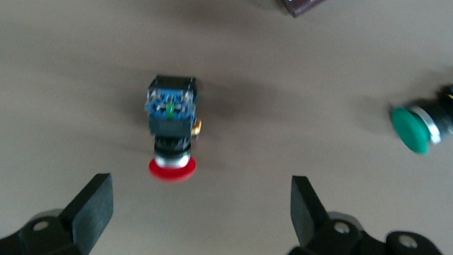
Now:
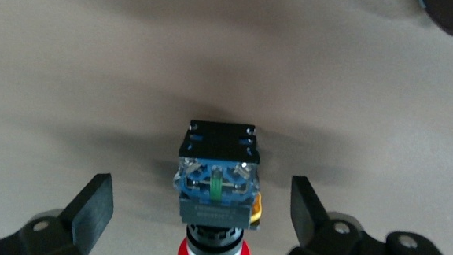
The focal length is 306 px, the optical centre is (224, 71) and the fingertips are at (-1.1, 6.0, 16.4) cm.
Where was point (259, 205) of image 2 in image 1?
[199, 126]
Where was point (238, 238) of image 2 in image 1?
[186, 147]
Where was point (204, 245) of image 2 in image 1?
[164, 150]
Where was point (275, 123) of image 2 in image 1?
[208, 75]
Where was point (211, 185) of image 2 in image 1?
[167, 108]
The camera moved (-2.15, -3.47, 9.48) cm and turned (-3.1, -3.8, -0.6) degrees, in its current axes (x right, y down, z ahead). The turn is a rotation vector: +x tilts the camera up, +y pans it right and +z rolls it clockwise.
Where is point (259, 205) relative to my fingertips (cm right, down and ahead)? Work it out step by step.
Same point in image 1: (199, 126)
Lens distortion: small
Corrected for the turn = (199, 126) rotated by (3.1, 3.8, 0.6) degrees = (219, 109)
Disparity in y = 109 - 205 = -96 px
Pixels from centre = 109 - 71 = 38 px
Depth = (focal length * move down - pixels from centre * move ahead) / disparity = (306 * (-3.47) - 38 * 9.48) / (-96) = (-1061.82 - 360.24) / (-96) = -1422.06 / (-96) = 14.8 cm
Right of the camera = (x - centre x) * depth / focal length = (259 - 224) * 14.8 / 306 = 1.7 cm
Down from the camera = (y - centre y) * depth / focal length = (205 - 71) * 14.8 / 306 = 6.5 cm
Offset = (right, down, depth) - fingertips = (1.7, 6.5, 14.8) - (-1.1, 6.0, 16.4) = (2.8, 0.5, -1.6) cm
Would the fingertips close on that exact spot? maybe
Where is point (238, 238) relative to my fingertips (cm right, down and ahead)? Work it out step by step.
Same point in image 1: (186, 147)
Lens distortion: small
Corrected for the turn = (186, 147) rotated by (3.1, 3.8, 0.6) degrees = (206, 129)
Disparity in y = 129 - 238 = -109 px
Pixels from centre = 129 - 71 = 58 px
Depth = (focal length * move down - pixels from centre * move ahead) / disparity = (306 * (-3.47) - 58 * 9.48) / (-109) = (-1061.82 - 549.84) / (-109) = -1611.66 / (-109) = 14.8 cm
Right of the camera = (x - centre x) * depth / focal length = (238 - 224) * 14.8 / 306 = 0.7 cm
Down from the camera = (y - centre y) * depth / focal length = (238 - 71) * 14.8 / 306 = 8.1 cm
Offset = (right, down, depth) - fingertips = (0.7, 8.1, 14.8) - (-1.1, 6.0, 16.4) = (1.8, 2.1, -1.6) cm
Would the fingertips close on that exact spot? no
